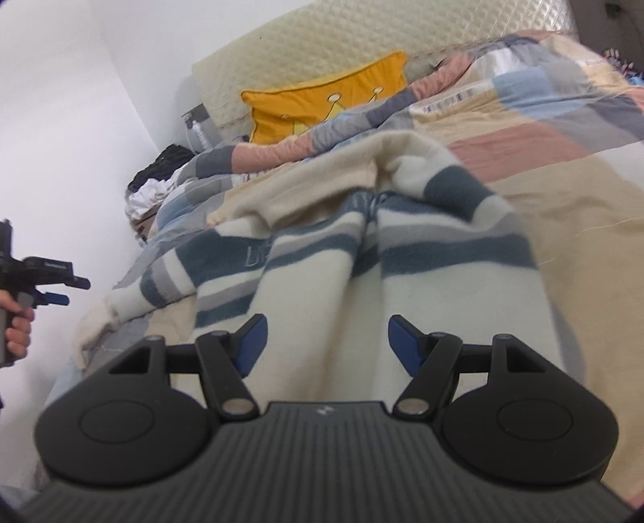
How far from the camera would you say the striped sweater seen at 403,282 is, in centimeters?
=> 27.4 centimeters
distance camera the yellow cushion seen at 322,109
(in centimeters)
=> 99.6 centimeters
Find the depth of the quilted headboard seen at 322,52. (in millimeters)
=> 1048 millimeters
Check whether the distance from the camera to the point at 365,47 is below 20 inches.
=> no
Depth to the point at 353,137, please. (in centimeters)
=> 78.8 centimeters
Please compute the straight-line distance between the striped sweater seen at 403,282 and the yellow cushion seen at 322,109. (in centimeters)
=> 90.6 centimeters
